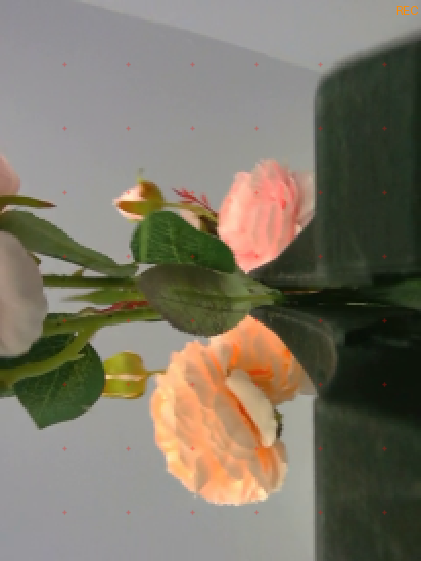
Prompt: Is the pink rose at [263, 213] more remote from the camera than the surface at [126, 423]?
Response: No

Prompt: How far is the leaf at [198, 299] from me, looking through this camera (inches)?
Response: It's 4 in away.

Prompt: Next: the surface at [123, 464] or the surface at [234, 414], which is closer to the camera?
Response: That's the surface at [234, 414].

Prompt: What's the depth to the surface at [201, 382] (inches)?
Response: 6 in, roughly.

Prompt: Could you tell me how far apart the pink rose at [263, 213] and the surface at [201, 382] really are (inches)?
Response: Approximately 4 in.

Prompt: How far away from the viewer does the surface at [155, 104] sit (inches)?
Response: It's about 18 in away.

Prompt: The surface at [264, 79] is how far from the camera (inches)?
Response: 21 in.

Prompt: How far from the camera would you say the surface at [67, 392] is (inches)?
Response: It's about 5 in away.

